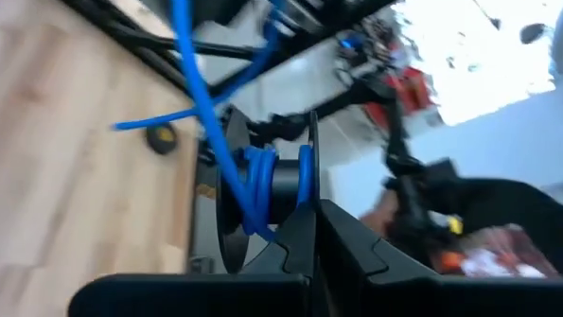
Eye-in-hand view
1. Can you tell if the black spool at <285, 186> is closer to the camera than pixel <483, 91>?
Yes.
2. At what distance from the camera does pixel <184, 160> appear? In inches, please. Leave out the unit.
27.2
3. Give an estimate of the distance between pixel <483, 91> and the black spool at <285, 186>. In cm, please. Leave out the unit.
460.7
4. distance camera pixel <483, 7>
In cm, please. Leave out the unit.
355.5
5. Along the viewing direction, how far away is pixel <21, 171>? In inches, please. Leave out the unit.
16.1
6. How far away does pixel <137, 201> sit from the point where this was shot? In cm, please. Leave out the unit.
54.9
